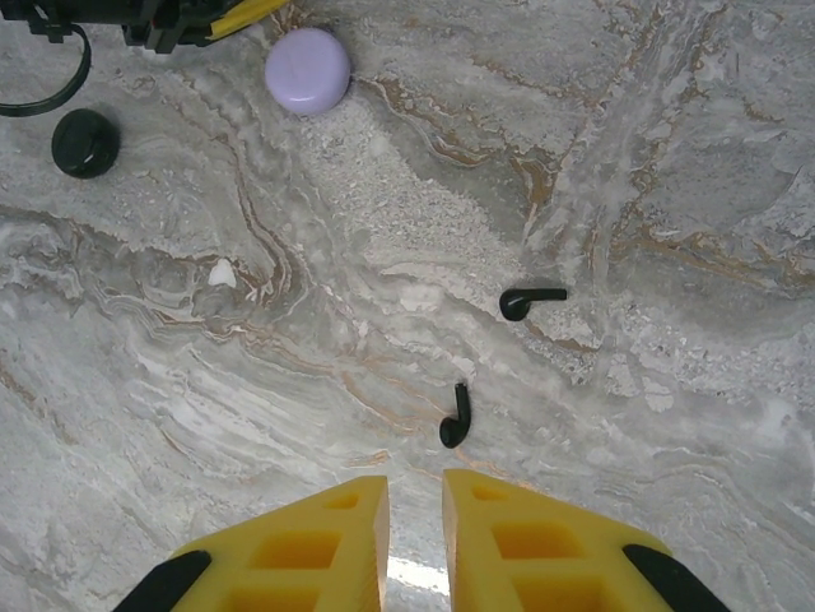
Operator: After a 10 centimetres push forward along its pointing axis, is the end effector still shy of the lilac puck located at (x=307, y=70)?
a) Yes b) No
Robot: a)
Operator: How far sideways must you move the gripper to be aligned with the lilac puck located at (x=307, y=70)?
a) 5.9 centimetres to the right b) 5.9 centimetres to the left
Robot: b)
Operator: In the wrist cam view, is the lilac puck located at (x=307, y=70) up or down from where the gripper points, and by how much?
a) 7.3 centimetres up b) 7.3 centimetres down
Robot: a)
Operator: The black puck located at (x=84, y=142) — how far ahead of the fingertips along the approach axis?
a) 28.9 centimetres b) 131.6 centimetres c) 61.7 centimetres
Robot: a)
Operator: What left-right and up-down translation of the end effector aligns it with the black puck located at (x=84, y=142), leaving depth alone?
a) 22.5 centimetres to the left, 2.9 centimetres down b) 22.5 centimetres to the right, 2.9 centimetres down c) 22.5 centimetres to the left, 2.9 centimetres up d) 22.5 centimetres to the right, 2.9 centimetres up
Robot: c)
